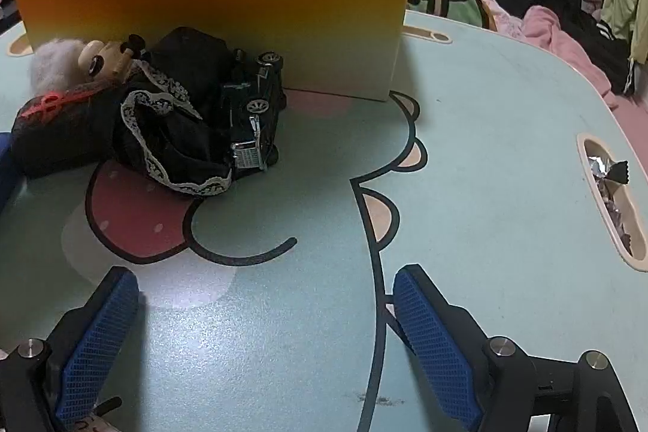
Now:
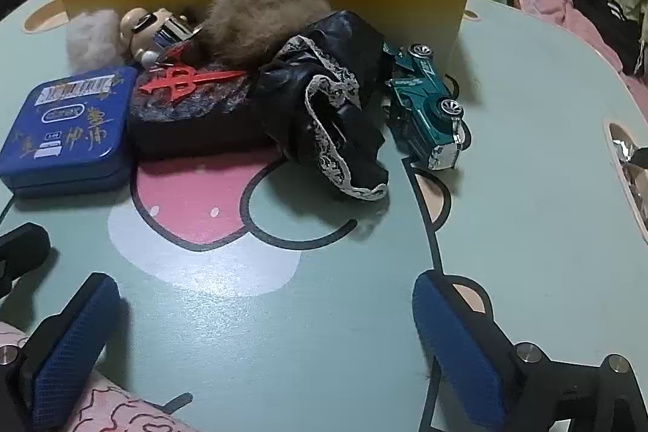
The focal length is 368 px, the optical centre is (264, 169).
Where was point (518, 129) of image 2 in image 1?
[481, 147]
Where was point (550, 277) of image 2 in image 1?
[507, 297]
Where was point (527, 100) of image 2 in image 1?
[493, 119]
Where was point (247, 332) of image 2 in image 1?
[178, 342]
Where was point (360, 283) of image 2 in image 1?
[294, 300]
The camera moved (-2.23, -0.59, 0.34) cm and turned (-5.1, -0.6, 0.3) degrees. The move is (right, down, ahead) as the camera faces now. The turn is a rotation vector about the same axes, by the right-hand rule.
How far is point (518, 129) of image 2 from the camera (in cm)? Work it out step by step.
Match in image 1: (481, 147)
Lens distortion: too large to triangulate
Depth by eye ≈ 17.2 cm
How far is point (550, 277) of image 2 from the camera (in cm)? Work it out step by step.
Match in image 1: (507, 297)
Lens distortion: too large to triangulate
Depth by eye ≈ 11.2 cm
